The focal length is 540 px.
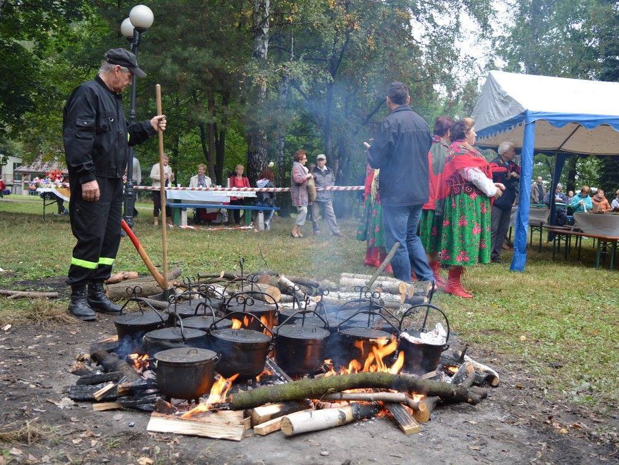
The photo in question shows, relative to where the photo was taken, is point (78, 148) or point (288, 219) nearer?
point (78, 148)

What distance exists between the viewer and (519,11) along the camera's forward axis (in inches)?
1204

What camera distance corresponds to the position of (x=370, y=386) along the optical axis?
295 centimetres

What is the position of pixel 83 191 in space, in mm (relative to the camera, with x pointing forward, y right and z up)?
(4305, -1819, 332)

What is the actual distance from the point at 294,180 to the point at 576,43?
2181 cm

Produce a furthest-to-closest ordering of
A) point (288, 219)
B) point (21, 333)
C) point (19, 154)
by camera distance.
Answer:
point (19, 154) → point (288, 219) → point (21, 333)

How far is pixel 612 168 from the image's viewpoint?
25041mm

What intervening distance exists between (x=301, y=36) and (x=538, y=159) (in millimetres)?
20676

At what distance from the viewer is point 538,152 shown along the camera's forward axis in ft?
47.6

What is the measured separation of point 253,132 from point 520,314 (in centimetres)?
1142

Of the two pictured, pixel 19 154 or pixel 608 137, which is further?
pixel 19 154

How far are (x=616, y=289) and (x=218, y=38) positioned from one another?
12.6 metres

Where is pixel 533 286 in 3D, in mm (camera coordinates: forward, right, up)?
(7301, 3025, -732)

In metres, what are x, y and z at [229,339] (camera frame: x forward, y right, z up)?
(3.03, -0.45, -0.60)

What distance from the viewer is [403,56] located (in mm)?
18105

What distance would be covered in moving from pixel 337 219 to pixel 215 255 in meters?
12.3

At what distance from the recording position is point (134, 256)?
817 cm

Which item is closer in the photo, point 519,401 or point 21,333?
point 519,401

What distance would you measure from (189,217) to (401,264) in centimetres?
1366

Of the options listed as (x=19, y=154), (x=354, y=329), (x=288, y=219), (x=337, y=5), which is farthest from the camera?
(x=19, y=154)

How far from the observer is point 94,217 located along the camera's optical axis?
4442 mm

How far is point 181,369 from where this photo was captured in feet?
8.98

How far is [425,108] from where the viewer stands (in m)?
22.6
